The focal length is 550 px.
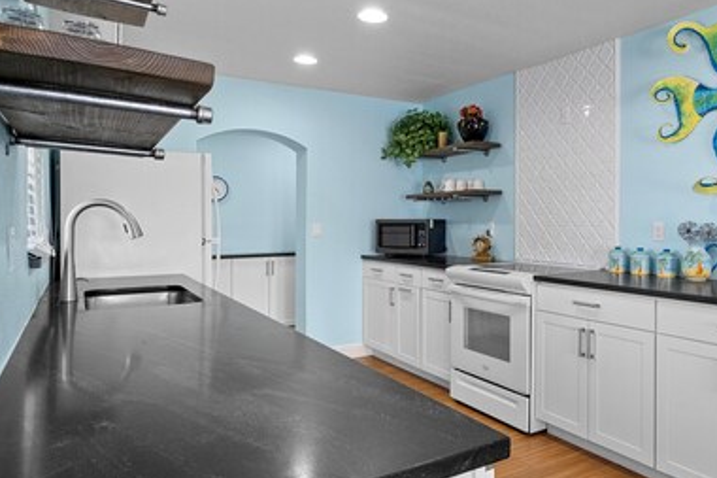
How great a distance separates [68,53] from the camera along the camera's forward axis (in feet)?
2.65

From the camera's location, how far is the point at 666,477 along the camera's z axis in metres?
2.42

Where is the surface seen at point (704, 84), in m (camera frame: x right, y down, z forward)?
(1.85, -0.83, 2.68)

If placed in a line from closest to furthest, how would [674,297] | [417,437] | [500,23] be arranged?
[417,437], [674,297], [500,23]

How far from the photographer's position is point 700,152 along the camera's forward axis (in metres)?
2.71

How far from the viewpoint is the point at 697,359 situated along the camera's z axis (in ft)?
7.23

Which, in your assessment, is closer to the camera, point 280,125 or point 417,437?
point 417,437

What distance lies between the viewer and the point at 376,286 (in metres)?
4.90

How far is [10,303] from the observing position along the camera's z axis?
152 centimetres

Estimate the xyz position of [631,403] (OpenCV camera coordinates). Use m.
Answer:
(1.33, 0.80, 2.52)

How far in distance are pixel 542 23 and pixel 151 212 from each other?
2523 mm

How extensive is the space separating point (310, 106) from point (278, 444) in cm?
427

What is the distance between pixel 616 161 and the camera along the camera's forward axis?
3.21m

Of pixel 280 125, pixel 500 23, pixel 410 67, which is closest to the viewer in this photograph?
pixel 500 23

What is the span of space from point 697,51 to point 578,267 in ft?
4.94

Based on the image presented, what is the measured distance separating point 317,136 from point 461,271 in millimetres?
1984

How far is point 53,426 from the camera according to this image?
1.00 metres

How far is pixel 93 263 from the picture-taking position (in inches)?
130

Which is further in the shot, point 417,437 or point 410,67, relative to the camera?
point 410,67

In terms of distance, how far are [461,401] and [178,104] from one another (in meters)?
3.16

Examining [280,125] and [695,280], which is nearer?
[695,280]

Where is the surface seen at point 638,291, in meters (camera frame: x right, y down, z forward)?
(1.33, 0.25, 2.44)

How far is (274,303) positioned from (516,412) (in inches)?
131
